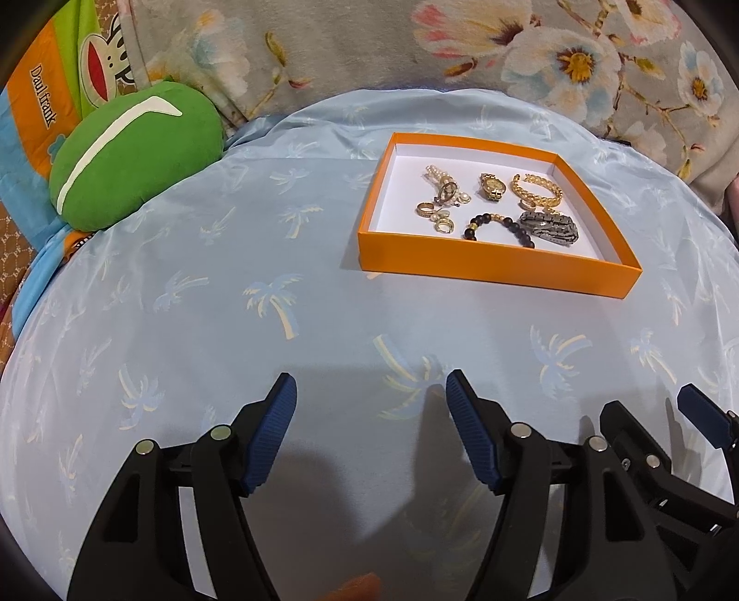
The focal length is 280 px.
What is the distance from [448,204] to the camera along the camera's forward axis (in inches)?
9.19

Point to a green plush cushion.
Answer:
(134,157)

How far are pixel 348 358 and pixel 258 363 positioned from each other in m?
0.049

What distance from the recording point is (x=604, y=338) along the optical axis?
0.444 ft

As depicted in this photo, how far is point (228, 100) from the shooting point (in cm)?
38.1

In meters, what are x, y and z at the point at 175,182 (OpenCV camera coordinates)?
(-0.298, -0.181, 0.334)

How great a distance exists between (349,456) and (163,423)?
10.6 centimetres

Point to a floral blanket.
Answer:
(462, 51)

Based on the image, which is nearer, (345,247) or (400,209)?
(345,247)

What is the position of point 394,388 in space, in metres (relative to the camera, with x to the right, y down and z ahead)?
(0.012, 0.042, 0.131)

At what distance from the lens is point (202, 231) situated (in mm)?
239

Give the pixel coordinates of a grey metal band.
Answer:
(550, 227)

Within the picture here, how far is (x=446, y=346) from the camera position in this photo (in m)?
0.144

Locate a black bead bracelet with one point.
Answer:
[501, 227]

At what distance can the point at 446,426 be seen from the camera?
0.380 feet

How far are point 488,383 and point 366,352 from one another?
0.211 ft

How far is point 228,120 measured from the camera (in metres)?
0.416

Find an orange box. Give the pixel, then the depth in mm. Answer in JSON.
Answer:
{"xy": [494, 271], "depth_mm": 166}

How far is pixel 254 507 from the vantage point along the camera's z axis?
0.301ft

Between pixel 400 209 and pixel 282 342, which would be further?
pixel 400 209

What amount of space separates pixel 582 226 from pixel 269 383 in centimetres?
28.9

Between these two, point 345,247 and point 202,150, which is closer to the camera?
point 345,247

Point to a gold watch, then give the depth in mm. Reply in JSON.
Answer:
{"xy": [491, 186], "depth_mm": 231}
